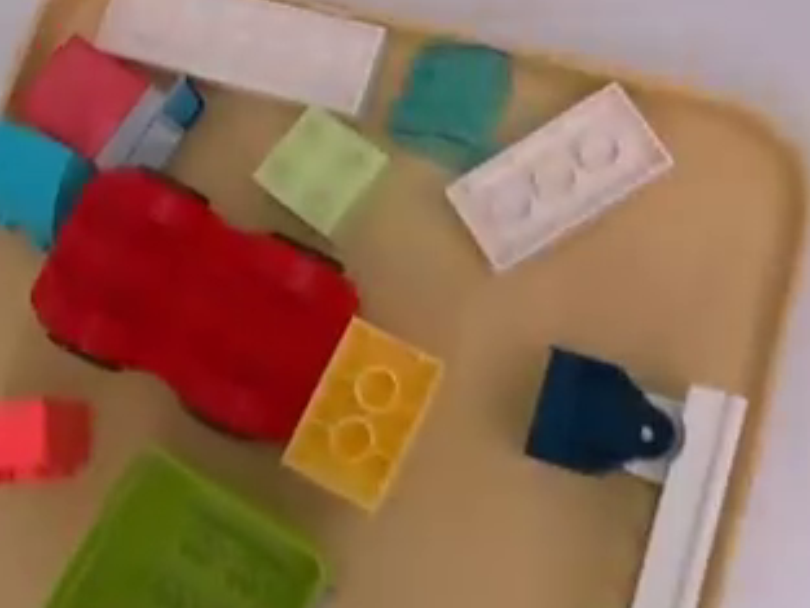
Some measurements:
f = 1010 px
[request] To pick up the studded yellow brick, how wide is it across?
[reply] 0.033m
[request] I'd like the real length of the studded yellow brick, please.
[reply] 0.048m
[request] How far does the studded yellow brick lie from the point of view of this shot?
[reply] 0.300m
